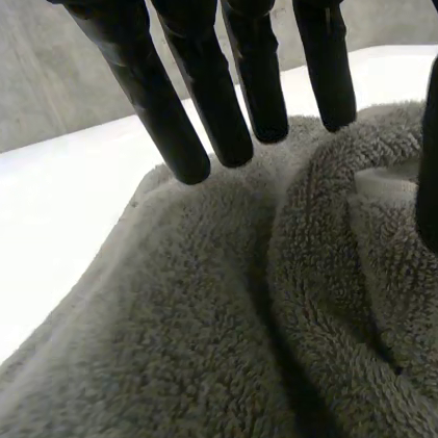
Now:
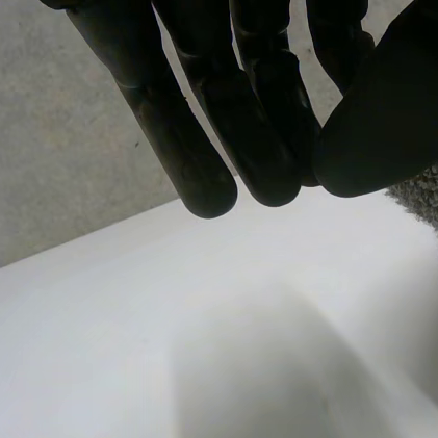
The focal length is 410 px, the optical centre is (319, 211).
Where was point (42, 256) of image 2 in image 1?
out of view
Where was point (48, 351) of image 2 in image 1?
out of view
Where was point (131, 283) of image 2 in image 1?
out of view
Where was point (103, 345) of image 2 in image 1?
out of view
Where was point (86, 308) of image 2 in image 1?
out of view
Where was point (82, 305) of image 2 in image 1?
out of view
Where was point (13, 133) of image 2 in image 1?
out of view
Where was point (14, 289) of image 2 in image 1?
out of view
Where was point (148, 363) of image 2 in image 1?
out of view
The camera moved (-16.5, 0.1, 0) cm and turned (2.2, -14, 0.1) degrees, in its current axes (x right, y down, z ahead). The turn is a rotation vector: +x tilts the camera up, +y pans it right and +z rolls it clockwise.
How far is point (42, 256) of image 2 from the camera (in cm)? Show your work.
In image 1: out of view, so can't triangulate
Depth by eye ≈ 57.9 cm
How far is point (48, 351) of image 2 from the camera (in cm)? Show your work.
In image 1: out of view, so can't triangulate
Depth by eye ≈ 34.4 cm
